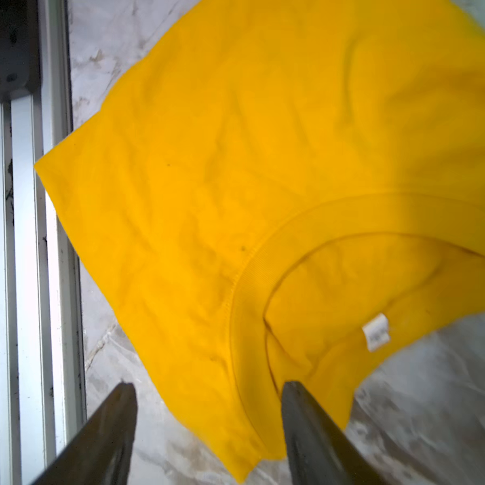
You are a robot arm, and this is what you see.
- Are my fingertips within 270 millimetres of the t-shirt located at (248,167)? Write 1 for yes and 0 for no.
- 1
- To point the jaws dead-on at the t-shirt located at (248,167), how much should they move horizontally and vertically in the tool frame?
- right 22 millimetres, then up 51 millimetres
